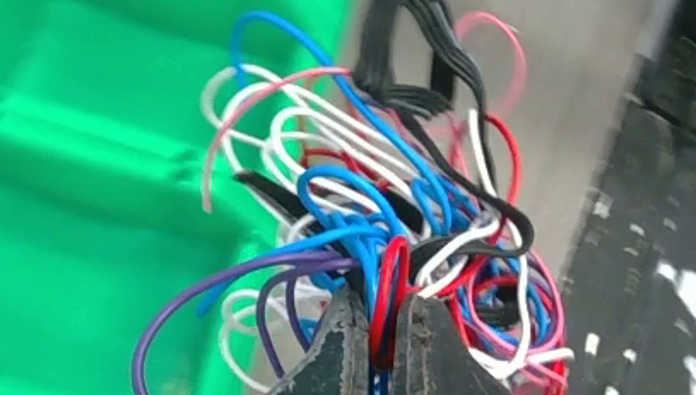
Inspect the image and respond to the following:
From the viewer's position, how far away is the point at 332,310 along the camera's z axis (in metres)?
0.13

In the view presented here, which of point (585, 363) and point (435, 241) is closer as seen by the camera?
point (435, 241)

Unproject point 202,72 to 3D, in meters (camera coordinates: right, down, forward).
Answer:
(-0.085, -0.074, 0.449)

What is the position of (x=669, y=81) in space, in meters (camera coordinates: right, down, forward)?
(0.236, -0.085, 0.525)

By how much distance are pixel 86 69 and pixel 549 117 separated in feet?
0.97

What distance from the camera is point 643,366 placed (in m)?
0.45

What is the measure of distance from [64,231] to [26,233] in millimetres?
18

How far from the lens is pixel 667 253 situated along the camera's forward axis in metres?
0.48

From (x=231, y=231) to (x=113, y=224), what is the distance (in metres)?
0.07

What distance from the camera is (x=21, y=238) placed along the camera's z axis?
1.305ft

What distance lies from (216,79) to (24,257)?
5.52 inches

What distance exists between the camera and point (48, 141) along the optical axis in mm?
340

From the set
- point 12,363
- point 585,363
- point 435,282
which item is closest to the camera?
point 435,282

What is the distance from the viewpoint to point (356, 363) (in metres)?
0.11

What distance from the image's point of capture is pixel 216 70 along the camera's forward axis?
1.479ft

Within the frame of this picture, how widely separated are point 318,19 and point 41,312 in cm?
21.4

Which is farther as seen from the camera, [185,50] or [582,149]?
[582,149]

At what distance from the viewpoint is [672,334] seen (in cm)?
46.0

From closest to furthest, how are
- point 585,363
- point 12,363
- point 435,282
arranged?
point 435,282, point 12,363, point 585,363

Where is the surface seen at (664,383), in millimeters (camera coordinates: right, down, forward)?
(199, 117, 447)

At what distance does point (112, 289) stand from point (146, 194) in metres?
0.07

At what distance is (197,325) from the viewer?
1.309 ft

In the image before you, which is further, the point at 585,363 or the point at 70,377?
the point at 585,363
